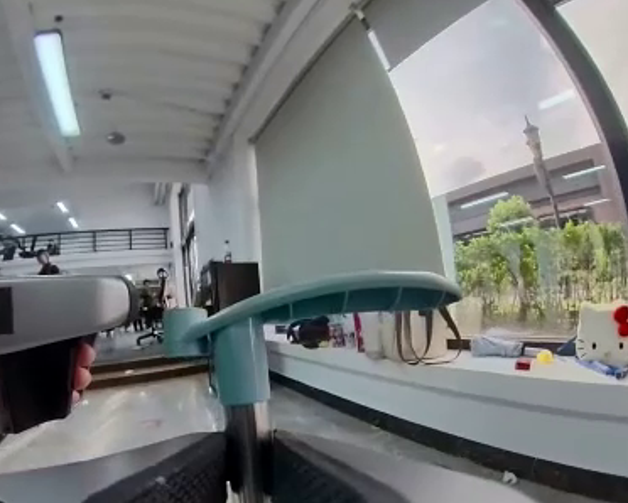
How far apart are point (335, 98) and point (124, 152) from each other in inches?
121.61

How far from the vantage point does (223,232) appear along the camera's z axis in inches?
140.10

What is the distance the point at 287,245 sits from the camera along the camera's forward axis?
8.219 ft

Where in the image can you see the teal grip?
(294,302)

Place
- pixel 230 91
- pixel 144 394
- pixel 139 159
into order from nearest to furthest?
pixel 144 394 → pixel 230 91 → pixel 139 159

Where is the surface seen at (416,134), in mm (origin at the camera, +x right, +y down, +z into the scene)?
(615, -699, 1526)

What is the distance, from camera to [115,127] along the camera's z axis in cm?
259.0

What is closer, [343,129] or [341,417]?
[341,417]

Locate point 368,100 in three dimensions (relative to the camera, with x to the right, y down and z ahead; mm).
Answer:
(403, -1034, 1741)

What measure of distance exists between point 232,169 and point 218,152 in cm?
53.8

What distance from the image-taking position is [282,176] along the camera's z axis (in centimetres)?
260.1

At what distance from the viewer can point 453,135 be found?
1372 mm

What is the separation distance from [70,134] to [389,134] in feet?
10.02

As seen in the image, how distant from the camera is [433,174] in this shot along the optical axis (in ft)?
4.84

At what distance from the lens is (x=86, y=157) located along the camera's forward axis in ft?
9.36

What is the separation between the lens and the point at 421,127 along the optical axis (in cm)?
151.1

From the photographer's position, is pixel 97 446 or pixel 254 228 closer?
pixel 97 446

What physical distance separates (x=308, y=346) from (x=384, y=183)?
1.26 m
